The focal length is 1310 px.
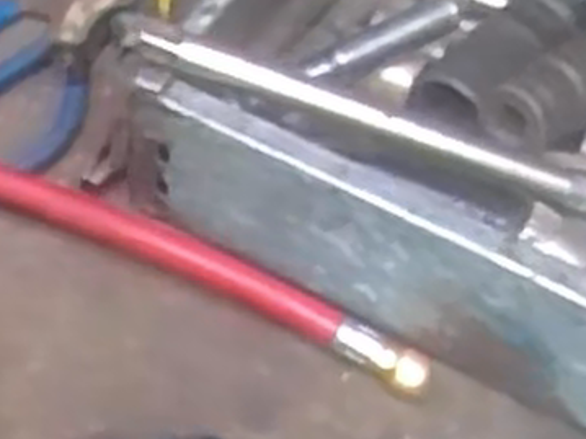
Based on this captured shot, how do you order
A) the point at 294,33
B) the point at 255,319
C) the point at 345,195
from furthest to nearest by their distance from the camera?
1. the point at 294,33
2. the point at 255,319
3. the point at 345,195

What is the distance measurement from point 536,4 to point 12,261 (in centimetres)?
25.6

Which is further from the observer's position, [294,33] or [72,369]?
[294,33]

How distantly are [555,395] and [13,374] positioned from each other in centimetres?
21.1

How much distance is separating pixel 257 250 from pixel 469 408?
0.345ft

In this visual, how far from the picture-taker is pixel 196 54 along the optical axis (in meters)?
0.490

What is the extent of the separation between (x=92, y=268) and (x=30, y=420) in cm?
7.5

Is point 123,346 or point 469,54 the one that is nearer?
point 123,346

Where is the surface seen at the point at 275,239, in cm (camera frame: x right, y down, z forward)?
(-0.7, 0.8, 52.0)

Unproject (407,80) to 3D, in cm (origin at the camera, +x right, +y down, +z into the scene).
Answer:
(5.0, -6.0, 57.8)

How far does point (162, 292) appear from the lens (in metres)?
0.534

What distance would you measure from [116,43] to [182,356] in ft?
0.522

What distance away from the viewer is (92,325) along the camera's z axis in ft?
1.716

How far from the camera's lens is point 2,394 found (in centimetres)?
50.3

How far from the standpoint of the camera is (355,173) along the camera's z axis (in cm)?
48.7

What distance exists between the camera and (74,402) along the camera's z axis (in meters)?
0.505

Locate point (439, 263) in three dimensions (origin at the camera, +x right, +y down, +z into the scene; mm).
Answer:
(53, 16, 481)

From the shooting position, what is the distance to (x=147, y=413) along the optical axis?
505 mm

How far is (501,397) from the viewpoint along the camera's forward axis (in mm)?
523

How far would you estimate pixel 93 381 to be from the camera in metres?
0.511

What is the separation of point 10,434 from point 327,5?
0.794 ft

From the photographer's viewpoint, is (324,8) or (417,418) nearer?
(417,418)

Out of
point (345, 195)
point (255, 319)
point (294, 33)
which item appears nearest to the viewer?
point (345, 195)
